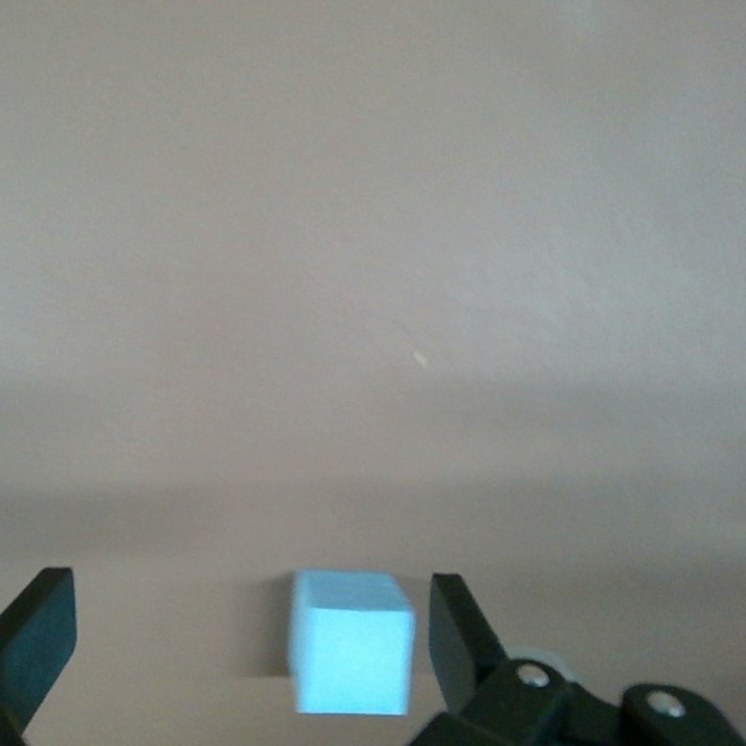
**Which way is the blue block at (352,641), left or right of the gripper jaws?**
Should be right.

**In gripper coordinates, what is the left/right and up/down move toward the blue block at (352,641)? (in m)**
It's 0.042 m to the right and 0.087 m down.

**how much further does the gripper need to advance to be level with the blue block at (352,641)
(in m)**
0.142 m along the approach axis.

